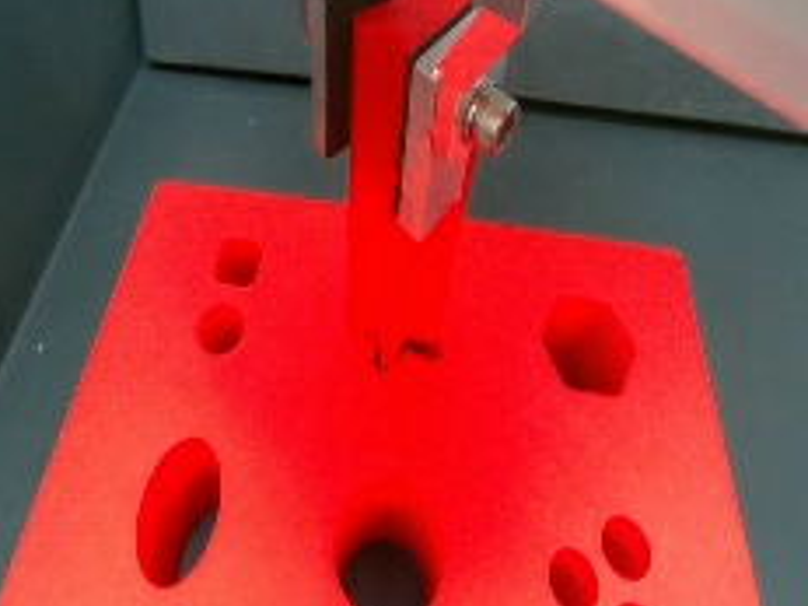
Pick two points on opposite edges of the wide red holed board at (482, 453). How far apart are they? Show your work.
True size: about 22.7 cm
Opposite edges: (56, 449), (724, 456)
Size in the image = sqrt((724 - 56)^2 + (456 - 449)^2) = 668 px
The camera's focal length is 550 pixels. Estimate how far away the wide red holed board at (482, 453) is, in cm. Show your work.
Distance = focal length * true size / size in the image = 550 * 22.7 / 668 = 18.7 cm
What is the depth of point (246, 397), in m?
0.196
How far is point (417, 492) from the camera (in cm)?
18.1
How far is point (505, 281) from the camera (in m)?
0.219
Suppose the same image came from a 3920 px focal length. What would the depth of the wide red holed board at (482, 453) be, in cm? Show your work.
Distance = focal length * true size / size in the image = 3920 * 22.7 / 668 = 133.2 cm
